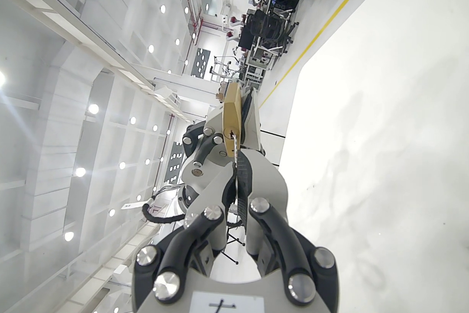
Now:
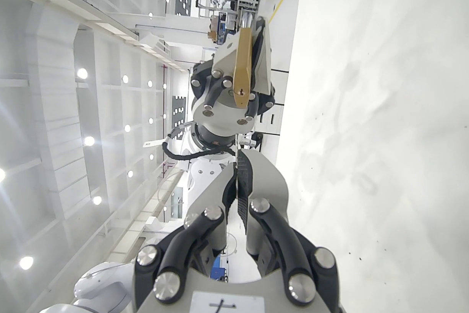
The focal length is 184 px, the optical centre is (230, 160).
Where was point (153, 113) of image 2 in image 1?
[151, 155]
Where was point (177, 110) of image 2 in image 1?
[175, 155]
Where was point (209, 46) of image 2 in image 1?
[215, 105]
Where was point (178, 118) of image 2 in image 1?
[174, 162]
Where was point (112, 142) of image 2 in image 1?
[102, 176]
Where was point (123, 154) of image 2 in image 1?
[111, 190]
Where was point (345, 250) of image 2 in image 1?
out of view
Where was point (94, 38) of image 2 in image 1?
[114, 81]
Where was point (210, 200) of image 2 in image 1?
moved
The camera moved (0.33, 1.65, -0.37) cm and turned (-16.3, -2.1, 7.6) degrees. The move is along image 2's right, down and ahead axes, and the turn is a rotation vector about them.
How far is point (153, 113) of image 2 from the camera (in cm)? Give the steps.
Match in image 1: (151, 155)
Lens distortion: small
With the camera's turn undone = (151, 155) rotated by (16.3, 2.1, -7.6) degrees = (152, 112)
Shift in x = 152 − 153 = -1 px, too small to triangulate
Estimated depth ≈ 651.3 cm
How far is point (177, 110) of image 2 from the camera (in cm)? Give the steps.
Match in image 1: (175, 155)
Lens distortion: small
With the camera's turn undone = (175, 155) rotated by (16.3, 2.1, -7.6) degrees = (176, 109)
Shift in x = 176 − 177 = -1 px, too small to triangulate
Estimated depth ≈ 694.7 cm
